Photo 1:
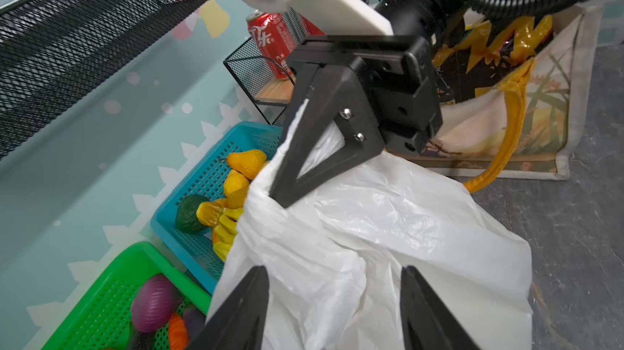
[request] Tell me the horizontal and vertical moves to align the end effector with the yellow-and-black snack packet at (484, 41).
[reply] 6.6 inches right, 2.4 inches up
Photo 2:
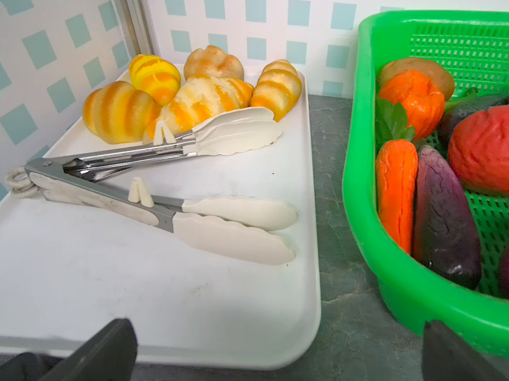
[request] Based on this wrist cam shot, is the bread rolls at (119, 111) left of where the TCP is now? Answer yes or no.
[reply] yes
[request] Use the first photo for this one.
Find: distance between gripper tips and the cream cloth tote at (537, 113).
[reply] about 11.9 inches
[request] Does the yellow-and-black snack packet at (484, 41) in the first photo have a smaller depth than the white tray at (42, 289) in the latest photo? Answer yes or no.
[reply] no
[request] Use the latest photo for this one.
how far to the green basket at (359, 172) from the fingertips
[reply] about 3.8 inches
